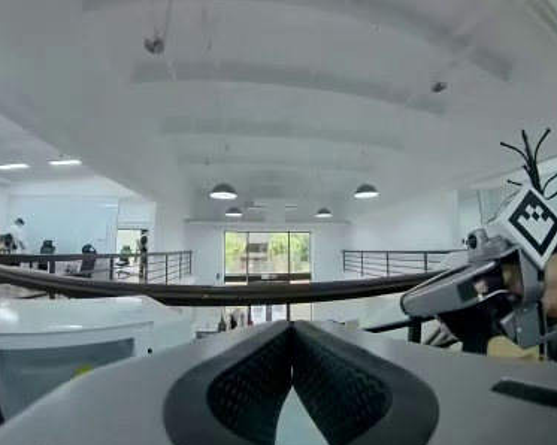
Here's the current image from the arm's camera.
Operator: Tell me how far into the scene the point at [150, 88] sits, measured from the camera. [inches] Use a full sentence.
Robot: The point at [150, 88] sits 117.1 inches from the camera.
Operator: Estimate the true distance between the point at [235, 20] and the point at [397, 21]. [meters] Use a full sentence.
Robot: The point at [235, 20] and the point at [397, 21] are 1.888 meters apart.
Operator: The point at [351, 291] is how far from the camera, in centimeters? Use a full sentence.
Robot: The point at [351, 291] is at a depth of 89.6 centimeters.
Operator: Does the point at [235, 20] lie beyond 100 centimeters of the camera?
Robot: Yes
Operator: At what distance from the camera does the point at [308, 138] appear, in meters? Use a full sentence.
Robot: Relative to the camera, the point at [308, 138] sits at a depth of 4.312 meters.
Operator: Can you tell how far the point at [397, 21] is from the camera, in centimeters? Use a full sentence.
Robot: The point at [397, 21] appears at a camera distance of 183.5 centimeters.
